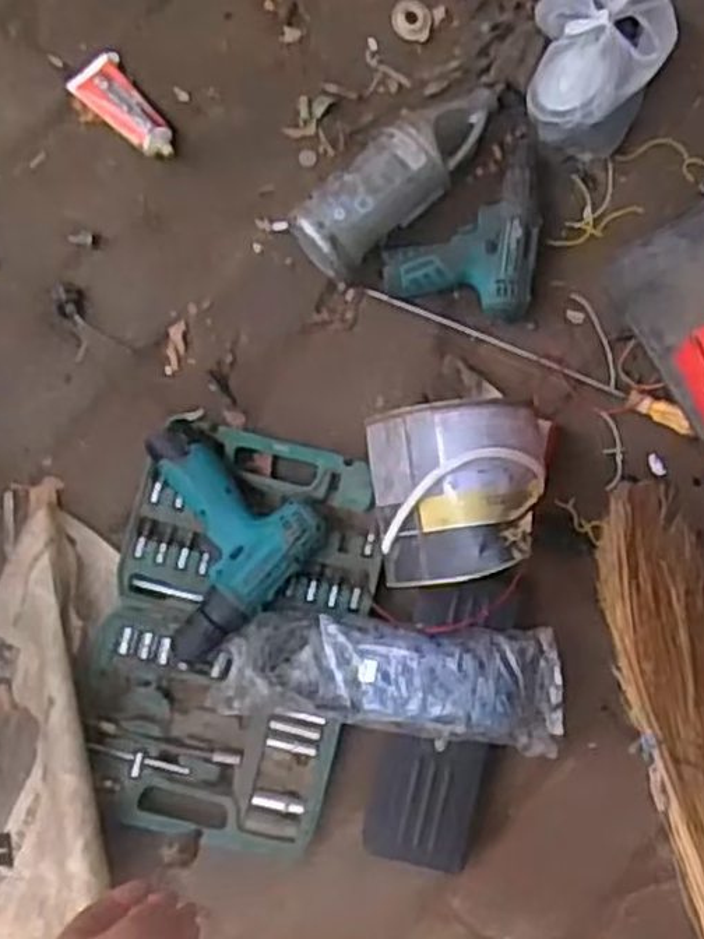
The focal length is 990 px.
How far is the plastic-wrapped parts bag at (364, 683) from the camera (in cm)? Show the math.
Edge pixels: (221, 653), (563, 690)
True span ≈ 31.9 cm
Span in the image = √((563 - 221)² + (690 - 653)²) = 344 px
Depth = focal length × true span / span in the image = 990 × 31.9 / 344 = 91.8 cm
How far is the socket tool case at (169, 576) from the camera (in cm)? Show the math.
Edge pixels: (282, 439), (182, 835)
True span ≈ 39.0 cm
Span in the image = √((282 - 182)² + (835 - 439)²) = 408 px
Depth = focal length × true span / span in the image = 990 × 39.0 / 408 = 94.6 cm
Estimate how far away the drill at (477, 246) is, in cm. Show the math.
Edge pixels: (520, 140), (519, 319)
True span ≈ 18.7 cm
Span in the image = √((520 - 519)² + (319 - 140)²) = 179 px
Depth = focal length × true span / span in the image = 990 × 18.7 / 179 = 103.4 cm
